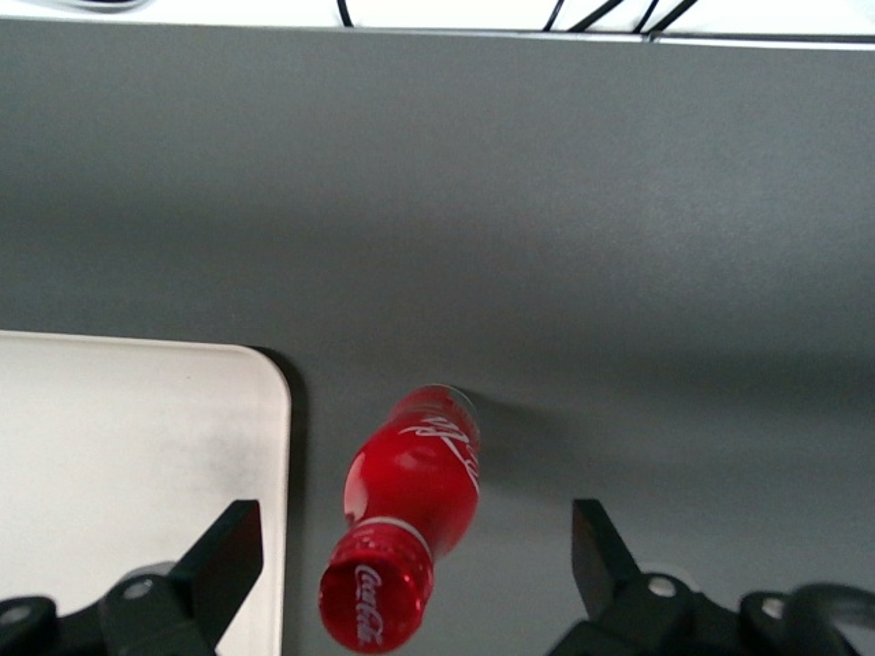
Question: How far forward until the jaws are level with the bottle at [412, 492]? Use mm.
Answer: 11 millimeters

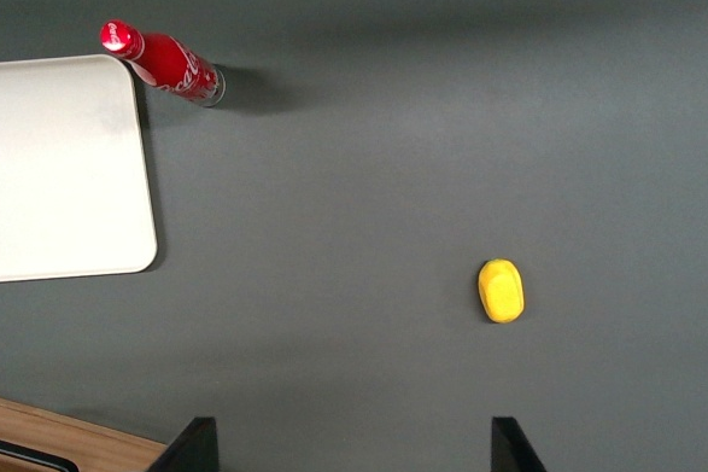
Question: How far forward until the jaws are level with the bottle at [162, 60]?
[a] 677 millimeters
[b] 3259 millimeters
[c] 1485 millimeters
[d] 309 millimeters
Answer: [d] 309 millimeters

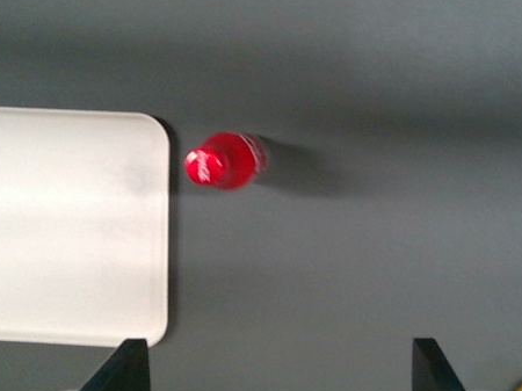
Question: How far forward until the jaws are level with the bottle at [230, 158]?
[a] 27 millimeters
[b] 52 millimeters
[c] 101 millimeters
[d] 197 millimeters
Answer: [d] 197 millimeters

